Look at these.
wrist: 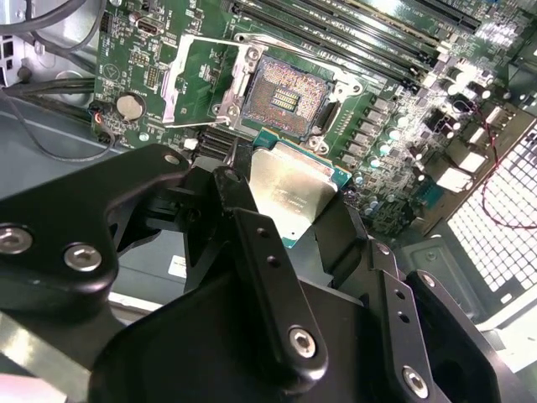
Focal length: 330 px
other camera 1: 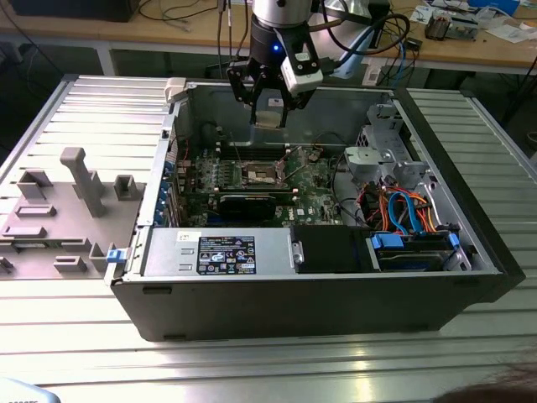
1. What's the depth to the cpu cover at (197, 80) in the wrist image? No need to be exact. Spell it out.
Two hundred fifty-four millimetres
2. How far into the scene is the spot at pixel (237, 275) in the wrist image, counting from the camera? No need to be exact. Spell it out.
Eighty millimetres
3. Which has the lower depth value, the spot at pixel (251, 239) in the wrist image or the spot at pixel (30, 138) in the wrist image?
The spot at pixel (251, 239) in the wrist image
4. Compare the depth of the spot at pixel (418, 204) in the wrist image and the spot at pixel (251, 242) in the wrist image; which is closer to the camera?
The spot at pixel (251, 242) in the wrist image
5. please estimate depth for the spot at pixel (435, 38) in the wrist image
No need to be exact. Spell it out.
Two hundred thirty millimetres
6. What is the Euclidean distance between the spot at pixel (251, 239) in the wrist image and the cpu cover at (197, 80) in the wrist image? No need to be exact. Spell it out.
Two hundred five millimetres
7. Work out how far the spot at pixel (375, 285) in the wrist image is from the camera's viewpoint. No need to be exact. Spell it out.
Ninety-seven millimetres
